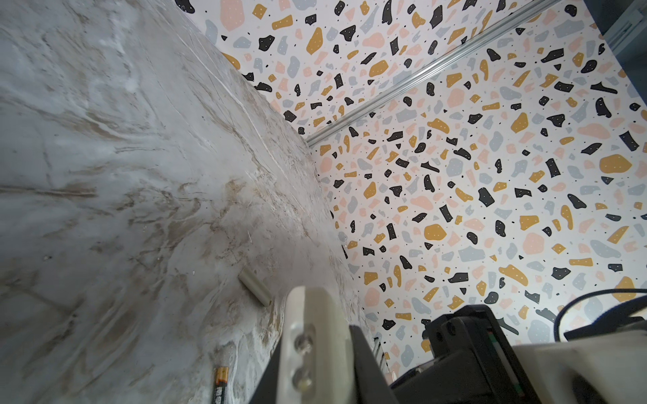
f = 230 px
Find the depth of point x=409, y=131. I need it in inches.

I'd estimate 32.3 in.

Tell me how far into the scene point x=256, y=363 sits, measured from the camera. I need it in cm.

I'd estimate 26.1 cm.

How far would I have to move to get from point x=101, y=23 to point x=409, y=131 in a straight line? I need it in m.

My estimate is 0.810 m.

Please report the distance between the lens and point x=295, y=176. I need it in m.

Depth: 0.616 m.

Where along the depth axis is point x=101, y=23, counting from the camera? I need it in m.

It's 0.243 m away.

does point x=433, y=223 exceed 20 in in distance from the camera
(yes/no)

Yes

